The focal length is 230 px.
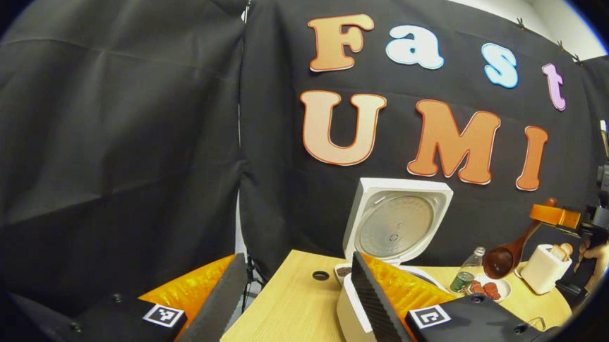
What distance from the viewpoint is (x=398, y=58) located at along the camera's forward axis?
64.9 centimetres

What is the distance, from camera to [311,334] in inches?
15.56

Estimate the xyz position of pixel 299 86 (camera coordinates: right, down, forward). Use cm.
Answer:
(-1.7, -35.3, 77.7)

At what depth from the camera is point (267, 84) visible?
0.810 metres

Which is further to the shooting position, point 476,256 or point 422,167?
point 422,167

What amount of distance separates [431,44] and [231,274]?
0.913 metres

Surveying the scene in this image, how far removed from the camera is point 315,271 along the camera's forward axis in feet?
2.346

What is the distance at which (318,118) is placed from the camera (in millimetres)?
771

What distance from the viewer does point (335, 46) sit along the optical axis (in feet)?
2.306

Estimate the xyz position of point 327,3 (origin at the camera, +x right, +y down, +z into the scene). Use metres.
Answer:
(0.099, -0.768, 0.672)

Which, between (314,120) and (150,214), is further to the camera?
(314,120)

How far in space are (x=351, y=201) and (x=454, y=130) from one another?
18.32 inches

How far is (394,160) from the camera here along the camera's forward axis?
718mm

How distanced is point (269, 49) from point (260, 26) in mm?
145

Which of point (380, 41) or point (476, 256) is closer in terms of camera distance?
point (476, 256)

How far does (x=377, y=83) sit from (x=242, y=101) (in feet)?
1.698

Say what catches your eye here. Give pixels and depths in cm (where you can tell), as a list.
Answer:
- rice cooker (389,256): 43.6 cm
- toaster (541,266)

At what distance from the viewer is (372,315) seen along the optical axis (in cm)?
9.1
